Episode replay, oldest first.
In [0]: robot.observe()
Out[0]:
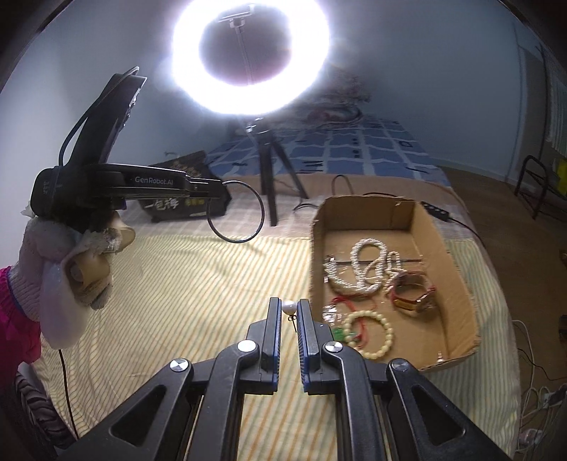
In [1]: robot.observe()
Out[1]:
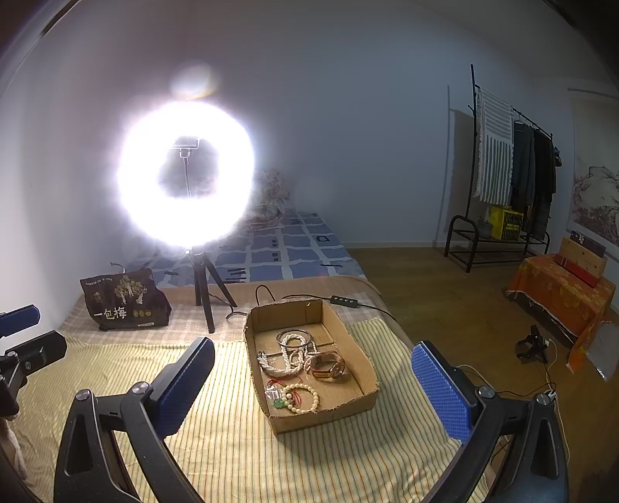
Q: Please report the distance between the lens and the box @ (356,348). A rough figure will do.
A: 0.38 metres
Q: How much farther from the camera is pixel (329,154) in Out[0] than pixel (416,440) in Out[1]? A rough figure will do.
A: 0.45 metres
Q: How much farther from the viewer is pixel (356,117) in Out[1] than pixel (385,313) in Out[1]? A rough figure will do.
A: 0.91 metres
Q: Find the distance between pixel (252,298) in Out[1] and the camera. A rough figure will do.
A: 0.63 metres
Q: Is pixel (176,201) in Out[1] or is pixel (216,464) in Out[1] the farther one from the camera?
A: pixel (176,201) in Out[1]
